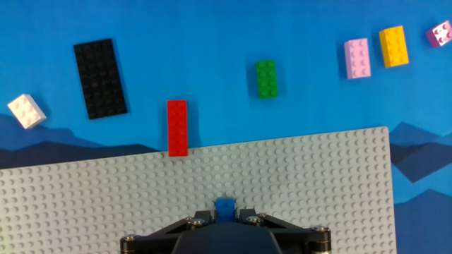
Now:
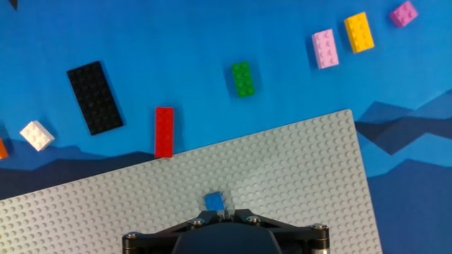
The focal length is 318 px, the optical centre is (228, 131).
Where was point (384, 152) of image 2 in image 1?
[406, 179]
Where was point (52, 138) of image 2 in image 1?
[44, 117]
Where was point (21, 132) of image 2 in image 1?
[9, 105]
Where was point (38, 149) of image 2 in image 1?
[25, 127]
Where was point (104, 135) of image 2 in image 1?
[104, 121]
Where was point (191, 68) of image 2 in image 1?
[211, 60]
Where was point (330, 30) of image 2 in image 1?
[365, 39]
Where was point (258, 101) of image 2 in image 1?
[279, 106]
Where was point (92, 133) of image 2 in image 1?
[90, 117]
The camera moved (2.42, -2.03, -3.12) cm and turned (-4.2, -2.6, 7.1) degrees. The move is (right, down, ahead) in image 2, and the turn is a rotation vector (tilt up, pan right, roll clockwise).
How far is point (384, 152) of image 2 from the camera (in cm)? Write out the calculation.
Match in image 1: (406, 179)
Lens distortion: small
Corrected for the turn = (406, 179) rotated by (4.2, 2.6, -7.1) degrees = (428, 133)
Disparity in x = 428 - 384 = 44 px
Pixels from centre = 428 - 228 = 200 px
Depth = (focal length * move right - pixels from centre * move ahead) / disparity = (318 * 2.42 - 200 * (-3.12)) / 44 = (769.56 - (-624)) / 44 = 1393.56 / 44 = 31.7 cm
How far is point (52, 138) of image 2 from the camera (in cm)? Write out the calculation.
Match in image 1: (44, 117)
Lens distortion: small
Corrected for the turn = (44, 117) rotated by (4.2, 2.6, -7.1) degrees = (60, 116)
Disparity in y = 116 - 138 = -22 px
Pixels from centre = 116 - 131 = -15 px
Depth = (focal length * move down - pixels from centre * move ahead) / disparity = (318 * (-2.03) - (-15) * (-3.12)) / (-22) = (-645.54 - 46.8) / (-22) = -692.34 / (-22) = 31.5 cm
